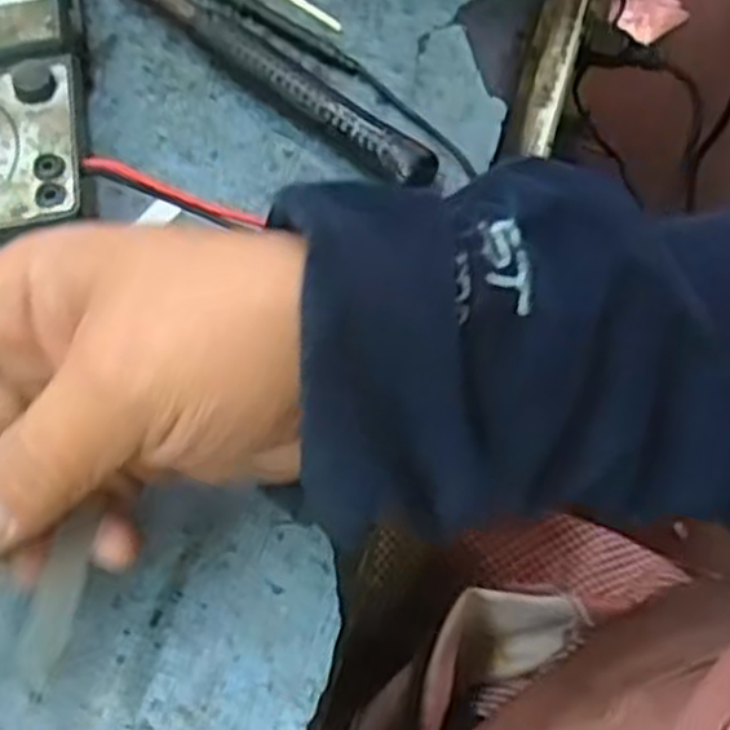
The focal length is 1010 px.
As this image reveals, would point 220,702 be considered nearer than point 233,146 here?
Yes

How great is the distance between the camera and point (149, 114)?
0.426m

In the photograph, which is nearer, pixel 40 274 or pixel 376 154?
pixel 40 274

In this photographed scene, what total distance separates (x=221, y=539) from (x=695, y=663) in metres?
0.165

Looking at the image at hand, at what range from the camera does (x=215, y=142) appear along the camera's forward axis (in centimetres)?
41.8

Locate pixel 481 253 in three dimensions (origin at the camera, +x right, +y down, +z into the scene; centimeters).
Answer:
(3.1, -3.0, 27.5)

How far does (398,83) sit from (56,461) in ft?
0.842

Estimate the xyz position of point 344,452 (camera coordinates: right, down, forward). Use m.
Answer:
(-0.005, 0.022, 0.258)

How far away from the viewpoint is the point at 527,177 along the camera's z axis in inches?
11.68

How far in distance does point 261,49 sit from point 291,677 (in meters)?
0.257

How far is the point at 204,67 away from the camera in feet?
1.430

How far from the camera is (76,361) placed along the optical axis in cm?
24.0

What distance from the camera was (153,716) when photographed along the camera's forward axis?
0.307 meters

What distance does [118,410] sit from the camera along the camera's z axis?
0.242m

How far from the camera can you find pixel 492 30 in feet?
1.482

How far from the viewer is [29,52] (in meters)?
0.377

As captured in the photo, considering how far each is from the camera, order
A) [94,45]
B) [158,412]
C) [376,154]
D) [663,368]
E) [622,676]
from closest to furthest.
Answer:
[158,412]
[663,368]
[622,676]
[376,154]
[94,45]

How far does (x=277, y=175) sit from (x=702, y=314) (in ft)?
0.628

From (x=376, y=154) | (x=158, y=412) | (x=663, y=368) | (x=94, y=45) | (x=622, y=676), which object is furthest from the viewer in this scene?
(x=94, y=45)

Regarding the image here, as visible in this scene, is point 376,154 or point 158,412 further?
point 376,154

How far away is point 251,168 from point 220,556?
16.5 cm

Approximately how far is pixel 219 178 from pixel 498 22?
0.149 meters

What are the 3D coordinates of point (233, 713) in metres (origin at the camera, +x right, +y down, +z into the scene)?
(-0.040, 0.106, 0.306)
